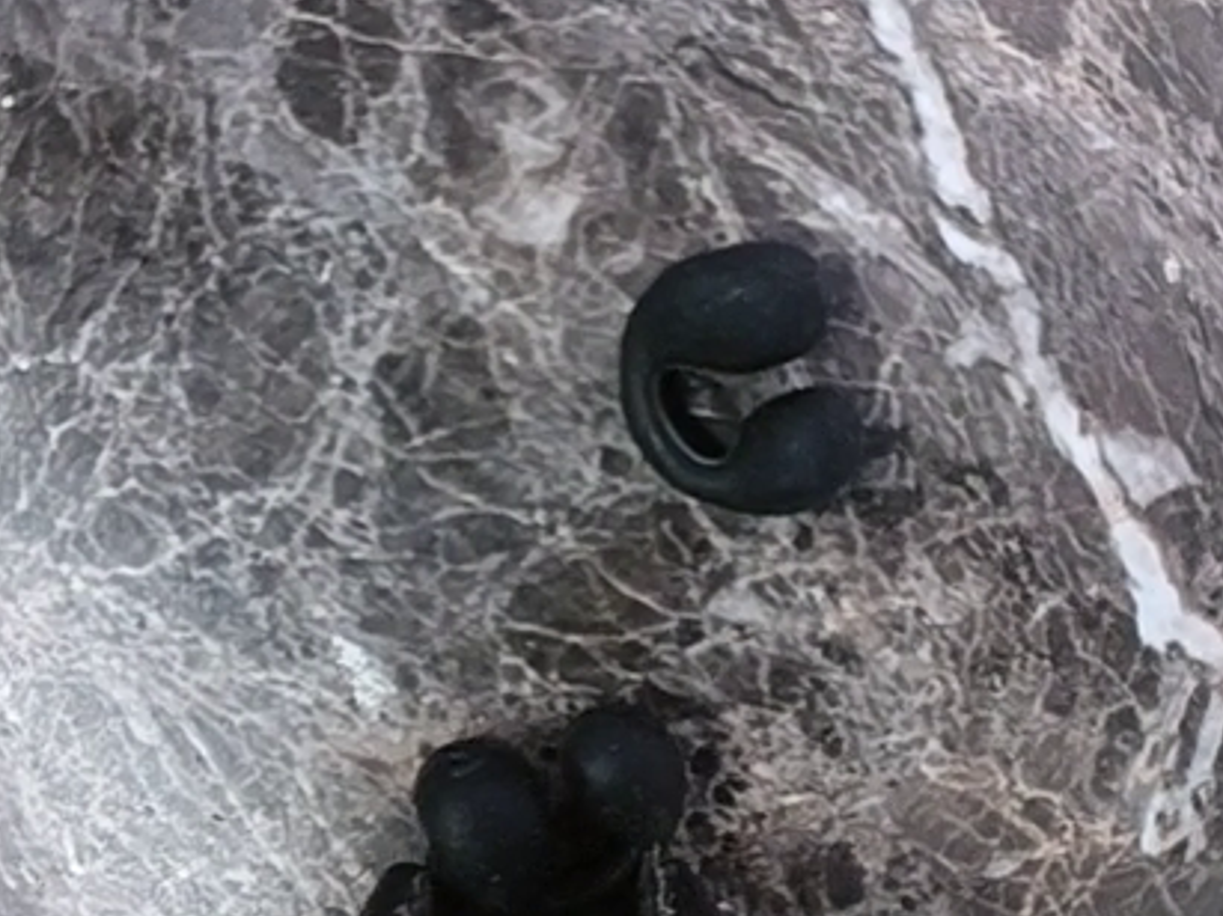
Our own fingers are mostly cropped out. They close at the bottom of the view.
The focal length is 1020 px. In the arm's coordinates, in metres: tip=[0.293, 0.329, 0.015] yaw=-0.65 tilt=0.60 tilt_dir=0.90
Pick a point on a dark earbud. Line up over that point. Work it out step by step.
Dark earbud: at (742, 310)
Where the gripper would land: (534, 907)
Offset right in the image ~ 0.019 m
Offset up in the image ~ 0.057 m
Image right, in the arm's axes = (cos(yaw), sin(yaw)) = (cos(-0.65), sin(-0.65)) = (0.796, -0.605)
Image up, in the arm's axes = (-sin(yaw), cos(yaw)) = (0.605, 0.796)
Move = offset right * image right + offset up * image up = 0.019 * (0.796, -0.605) + 0.057 * (0.605, 0.796) = (0.050, 0.034) m
New position = tip + move = (0.293, 0.329) + (0.050, 0.034) = (0.343, 0.363) m
Length of the move = sqrt(0.050**2 + 0.034**2) = 0.060 m
Lined up already (within 0.02 m)? 0.060 >= 0.02, so no
